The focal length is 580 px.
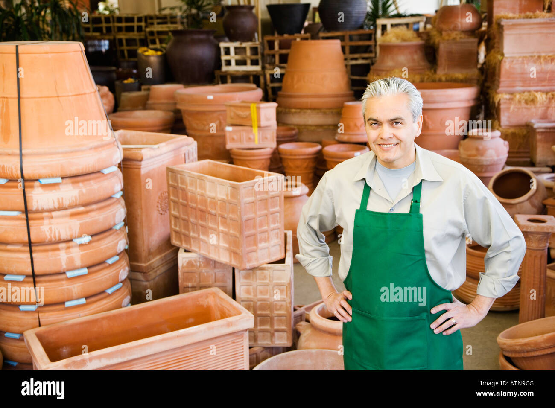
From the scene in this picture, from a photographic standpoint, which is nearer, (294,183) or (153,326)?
(153,326)

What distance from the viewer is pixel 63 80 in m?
2.71

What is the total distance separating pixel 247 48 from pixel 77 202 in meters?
4.87

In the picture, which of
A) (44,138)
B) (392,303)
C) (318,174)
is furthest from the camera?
(318,174)

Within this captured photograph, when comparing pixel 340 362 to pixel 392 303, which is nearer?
pixel 392 303

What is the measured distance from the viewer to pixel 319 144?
19.5ft

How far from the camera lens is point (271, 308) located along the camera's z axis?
3.19 m

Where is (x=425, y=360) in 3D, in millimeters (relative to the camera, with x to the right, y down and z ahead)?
(513, 544, 2014)

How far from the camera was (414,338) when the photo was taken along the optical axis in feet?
6.55

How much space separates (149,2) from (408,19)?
5.52 m

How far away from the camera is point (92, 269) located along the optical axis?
116 inches

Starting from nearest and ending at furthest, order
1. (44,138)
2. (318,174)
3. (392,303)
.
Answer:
1. (392,303)
2. (44,138)
3. (318,174)

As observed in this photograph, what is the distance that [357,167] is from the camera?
2.06 m

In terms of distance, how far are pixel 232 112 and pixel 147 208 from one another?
186 cm

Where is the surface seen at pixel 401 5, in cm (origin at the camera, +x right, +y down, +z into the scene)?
(222, -356, 1037)

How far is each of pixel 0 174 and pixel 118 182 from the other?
56 centimetres

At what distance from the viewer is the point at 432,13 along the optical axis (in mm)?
11305

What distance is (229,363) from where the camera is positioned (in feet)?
8.98

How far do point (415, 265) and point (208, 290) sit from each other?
1429 millimetres

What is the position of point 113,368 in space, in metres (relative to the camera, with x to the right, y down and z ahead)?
(-0.70, 0.70, 2.47)

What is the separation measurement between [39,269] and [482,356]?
99.2 inches

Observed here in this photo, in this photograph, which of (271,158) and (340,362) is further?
(271,158)

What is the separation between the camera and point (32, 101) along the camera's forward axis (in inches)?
105
